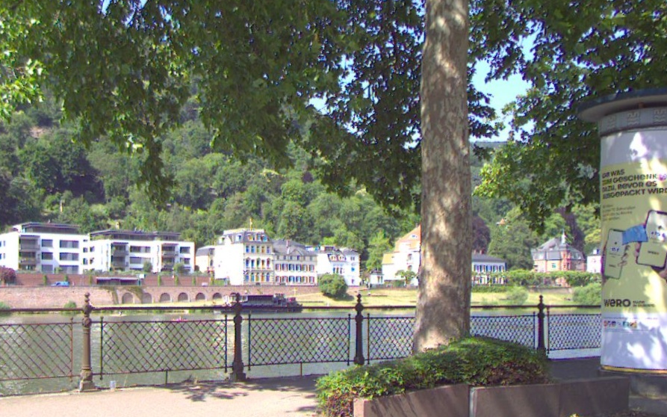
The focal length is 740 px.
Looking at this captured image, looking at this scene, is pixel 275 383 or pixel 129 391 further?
pixel 275 383

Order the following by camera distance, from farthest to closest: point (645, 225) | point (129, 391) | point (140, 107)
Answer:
point (645, 225) → point (140, 107) → point (129, 391)

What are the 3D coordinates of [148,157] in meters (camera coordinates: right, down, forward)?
(-2.58, -0.71, 10.08)

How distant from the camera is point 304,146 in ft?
59.7

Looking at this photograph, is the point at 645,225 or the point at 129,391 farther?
the point at 645,225

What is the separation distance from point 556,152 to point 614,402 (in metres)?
12.1

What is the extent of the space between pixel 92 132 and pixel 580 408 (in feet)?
23.7

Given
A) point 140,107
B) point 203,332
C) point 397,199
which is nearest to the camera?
point 140,107

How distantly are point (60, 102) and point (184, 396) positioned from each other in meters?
3.91

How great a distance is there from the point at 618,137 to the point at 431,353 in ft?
18.6

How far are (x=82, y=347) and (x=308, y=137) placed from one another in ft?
32.6

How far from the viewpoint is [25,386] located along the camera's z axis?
9.08 metres

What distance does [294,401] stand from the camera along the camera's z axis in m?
8.71

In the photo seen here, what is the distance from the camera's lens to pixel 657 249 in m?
11.8

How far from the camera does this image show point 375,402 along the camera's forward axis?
730 cm

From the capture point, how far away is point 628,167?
12.0m

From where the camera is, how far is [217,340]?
10965mm

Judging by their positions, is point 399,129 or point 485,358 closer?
point 485,358

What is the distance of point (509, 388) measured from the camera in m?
8.59

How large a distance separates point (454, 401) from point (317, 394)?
1.50m

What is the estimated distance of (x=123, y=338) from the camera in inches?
391

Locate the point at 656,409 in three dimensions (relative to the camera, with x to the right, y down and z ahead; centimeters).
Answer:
(391, 241, 983)

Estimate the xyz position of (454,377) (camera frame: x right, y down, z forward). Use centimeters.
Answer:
(125, 172, 807)
